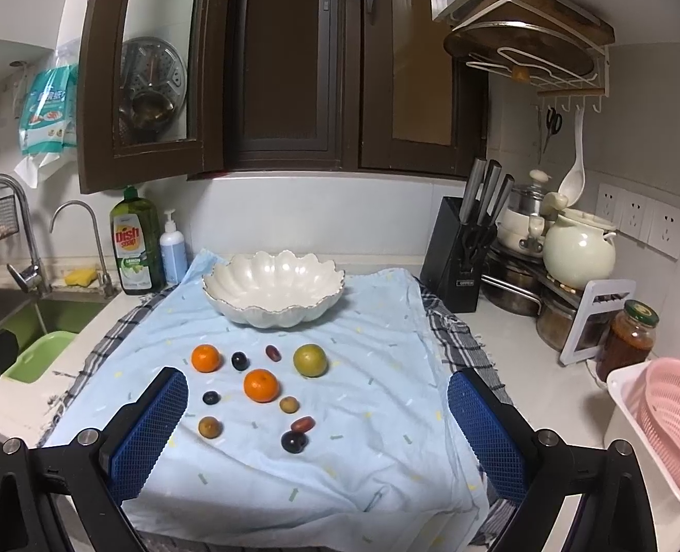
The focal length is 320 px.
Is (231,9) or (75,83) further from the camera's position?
(231,9)

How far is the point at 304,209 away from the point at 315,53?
1.476 ft

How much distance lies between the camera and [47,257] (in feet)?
2.237

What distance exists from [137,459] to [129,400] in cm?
39.2

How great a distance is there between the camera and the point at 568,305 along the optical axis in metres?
0.484

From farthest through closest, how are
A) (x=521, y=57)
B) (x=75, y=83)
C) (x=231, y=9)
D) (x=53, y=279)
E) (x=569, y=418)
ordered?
(x=53, y=279), (x=231, y=9), (x=75, y=83), (x=521, y=57), (x=569, y=418)

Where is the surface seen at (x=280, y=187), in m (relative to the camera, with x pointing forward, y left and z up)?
(0.702, 0.135, 0.205)

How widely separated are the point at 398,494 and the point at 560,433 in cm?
26.7

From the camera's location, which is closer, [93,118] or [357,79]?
[93,118]

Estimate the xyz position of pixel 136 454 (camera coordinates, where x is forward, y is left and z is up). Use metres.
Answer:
(0.064, 0.055, -0.049)

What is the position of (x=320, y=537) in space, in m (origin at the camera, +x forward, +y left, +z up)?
(0.221, 0.013, -0.244)

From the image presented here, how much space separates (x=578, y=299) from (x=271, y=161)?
788 millimetres

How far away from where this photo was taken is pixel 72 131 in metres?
0.518

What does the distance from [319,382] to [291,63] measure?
0.783 meters

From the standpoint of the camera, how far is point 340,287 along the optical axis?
582 millimetres

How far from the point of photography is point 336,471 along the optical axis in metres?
0.299

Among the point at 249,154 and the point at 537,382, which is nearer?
the point at 537,382

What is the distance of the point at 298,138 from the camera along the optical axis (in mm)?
802

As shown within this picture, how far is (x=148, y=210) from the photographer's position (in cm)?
60.6

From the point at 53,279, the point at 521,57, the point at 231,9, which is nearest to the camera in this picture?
the point at 521,57

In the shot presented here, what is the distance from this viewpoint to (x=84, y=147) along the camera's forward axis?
14.98 inches

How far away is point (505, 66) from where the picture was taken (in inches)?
18.87

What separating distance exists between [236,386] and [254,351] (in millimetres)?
91
